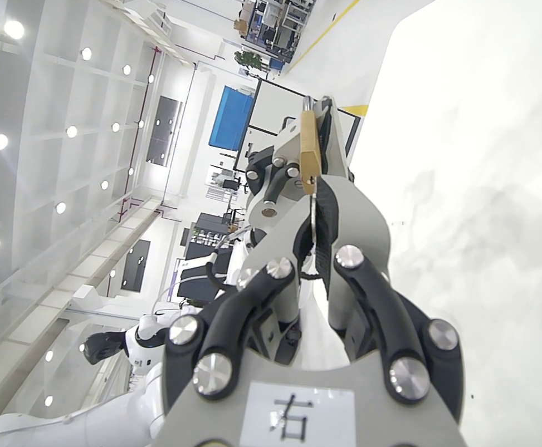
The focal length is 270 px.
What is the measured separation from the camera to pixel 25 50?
317.1cm

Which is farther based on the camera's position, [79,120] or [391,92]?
[79,120]

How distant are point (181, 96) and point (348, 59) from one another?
15.018 ft

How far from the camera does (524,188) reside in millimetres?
200

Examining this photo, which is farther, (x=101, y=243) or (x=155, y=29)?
(x=101, y=243)

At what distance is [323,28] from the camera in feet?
12.046

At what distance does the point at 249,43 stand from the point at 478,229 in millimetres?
5743

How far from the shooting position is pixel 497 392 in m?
0.205

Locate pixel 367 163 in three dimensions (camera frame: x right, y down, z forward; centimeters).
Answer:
(18.3, -11.1, 47.0)

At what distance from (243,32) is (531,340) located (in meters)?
5.857

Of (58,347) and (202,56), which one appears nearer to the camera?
(58,347)

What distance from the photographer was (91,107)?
181.75 inches

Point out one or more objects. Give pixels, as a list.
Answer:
- silver shackle (307, 105)
- key (313, 215)

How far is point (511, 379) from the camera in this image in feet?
0.640

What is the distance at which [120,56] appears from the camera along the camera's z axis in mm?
4898

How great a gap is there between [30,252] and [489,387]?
5.530m

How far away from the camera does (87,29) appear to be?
13.037ft

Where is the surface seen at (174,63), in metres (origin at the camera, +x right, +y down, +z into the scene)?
(-2.136, -3.540, 5.752)
